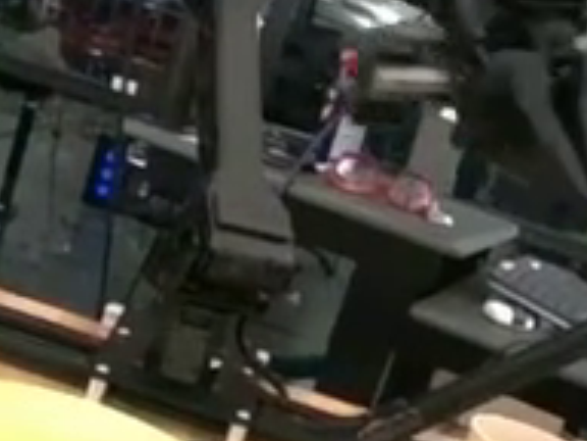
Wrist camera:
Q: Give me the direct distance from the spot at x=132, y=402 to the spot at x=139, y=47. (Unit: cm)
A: Around 297.8 cm
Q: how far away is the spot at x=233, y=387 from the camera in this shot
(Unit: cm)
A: Around 72.4 cm
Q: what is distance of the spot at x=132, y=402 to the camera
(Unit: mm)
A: Around 707 mm
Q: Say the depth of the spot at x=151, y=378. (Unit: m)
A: Around 0.705 m
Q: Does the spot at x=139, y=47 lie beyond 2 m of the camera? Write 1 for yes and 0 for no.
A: 1
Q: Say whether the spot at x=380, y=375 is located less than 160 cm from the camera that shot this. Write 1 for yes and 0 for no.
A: 1
